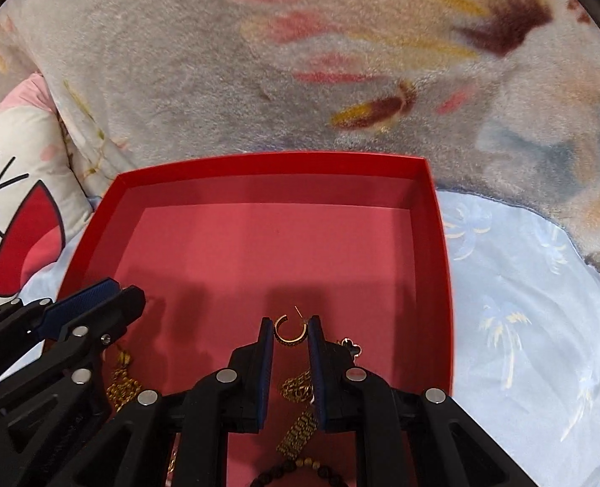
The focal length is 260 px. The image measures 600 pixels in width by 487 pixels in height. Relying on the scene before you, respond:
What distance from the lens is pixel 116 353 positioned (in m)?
0.15

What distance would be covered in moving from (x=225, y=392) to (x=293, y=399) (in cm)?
7.1

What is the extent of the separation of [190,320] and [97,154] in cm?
28.8

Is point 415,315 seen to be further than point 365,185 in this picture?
No

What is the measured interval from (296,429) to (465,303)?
0.396 ft

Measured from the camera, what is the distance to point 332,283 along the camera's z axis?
0.16m

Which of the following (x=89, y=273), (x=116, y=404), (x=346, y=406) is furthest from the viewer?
(x=89, y=273)

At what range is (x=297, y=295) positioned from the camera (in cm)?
15.5

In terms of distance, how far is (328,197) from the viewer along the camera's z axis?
18.1 centimetres

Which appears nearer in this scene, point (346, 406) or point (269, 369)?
point (346, 406)

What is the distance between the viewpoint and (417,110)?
123 mm

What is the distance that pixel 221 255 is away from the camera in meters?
0.18

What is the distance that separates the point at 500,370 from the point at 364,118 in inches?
6.73

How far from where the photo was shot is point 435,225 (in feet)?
0.39

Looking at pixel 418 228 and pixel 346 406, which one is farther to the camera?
pixel 418 228

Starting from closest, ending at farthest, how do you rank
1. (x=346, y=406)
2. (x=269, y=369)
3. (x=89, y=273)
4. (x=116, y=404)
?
(x=346, y=406) → (x=269, y=369) → (x=116, y=404) → (x=89, y=273)

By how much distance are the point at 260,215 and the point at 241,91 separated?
0.09 metres

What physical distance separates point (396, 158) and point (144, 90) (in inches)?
7.99

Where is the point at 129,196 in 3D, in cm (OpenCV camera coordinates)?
(-15.4, -4.6, 19.7)

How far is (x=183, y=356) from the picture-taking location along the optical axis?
0.14 meters

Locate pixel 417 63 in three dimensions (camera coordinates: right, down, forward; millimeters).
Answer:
(59, -92, 98)

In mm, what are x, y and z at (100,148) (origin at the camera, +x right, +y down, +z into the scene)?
(-252, -129, 244)

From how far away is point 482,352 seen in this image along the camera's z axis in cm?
11.2
